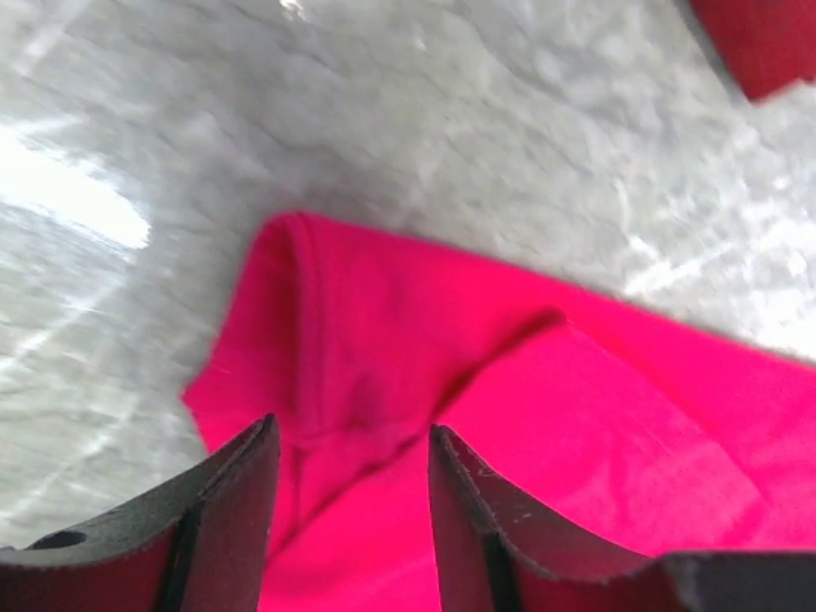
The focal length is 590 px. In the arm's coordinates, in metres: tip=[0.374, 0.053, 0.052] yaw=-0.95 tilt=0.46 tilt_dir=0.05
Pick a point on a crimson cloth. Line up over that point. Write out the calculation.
Crimson cloth: pixel (776, 44)
Going straight down, the gripper lands at: (331, 376)
Gap right in the picture ≈ 0.116 m
Gap up in the picture ≈ 0.088 m
Picture right, in the arm's axes = (cos(yaw), sin(yaw)) = (cos(-0.95), sin(-0.95)) = (0.582, -0.813)
Picture up, in the arm's axes = (-sin(yaw), cos(yaw)) = (0.813, 0.582)
Move = gap right × picture right + gap up × picture up = 0.116 × (0.582, -0.813) + 0.088 × (0.813, 0.582) = (0.139, -0.043) m
New position = tip + move = (0.374, 0.053) + (0.139, -0.043) = (0.513, 0.010) m
Distance to move = √(0.139² + (-0.043)²) = 0.145 m
Lined up before moving (within 0.02 m)? 0.145 ≥ 0.02, so no
